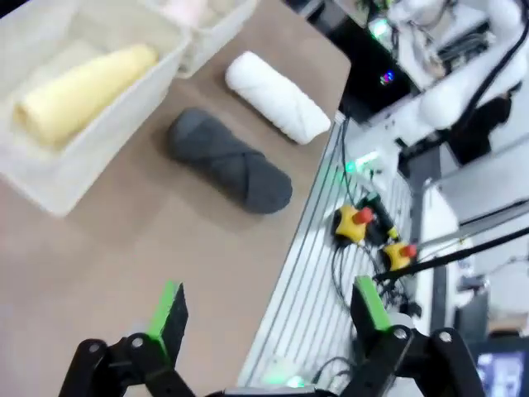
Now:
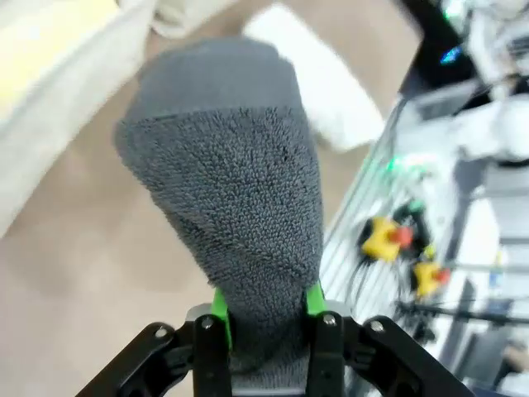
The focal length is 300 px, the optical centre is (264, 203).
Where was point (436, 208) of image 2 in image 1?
[391, 200]
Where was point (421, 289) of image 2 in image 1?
[394, 266]
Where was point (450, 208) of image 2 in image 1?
[405, 202]
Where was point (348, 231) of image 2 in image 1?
[322, 222]
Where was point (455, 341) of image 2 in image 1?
[441, 315]
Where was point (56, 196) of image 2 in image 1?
[115, 177]
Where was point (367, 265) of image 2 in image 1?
[343, 248]
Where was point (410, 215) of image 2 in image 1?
[369, 205]
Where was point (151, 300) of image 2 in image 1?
[190, 250]
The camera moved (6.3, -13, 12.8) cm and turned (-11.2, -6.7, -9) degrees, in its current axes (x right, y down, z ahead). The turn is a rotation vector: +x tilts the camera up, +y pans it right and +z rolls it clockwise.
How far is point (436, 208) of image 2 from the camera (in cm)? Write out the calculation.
Match in image 1: (391, 200)
Lens distortion: too large to triangulate
Estimated depth ~ 80.8 cm
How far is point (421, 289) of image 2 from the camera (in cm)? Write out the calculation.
Match in image 1: (394, 266)
Lens distortion: too large to triangulate
Estimated depth ~ 69.0 cm
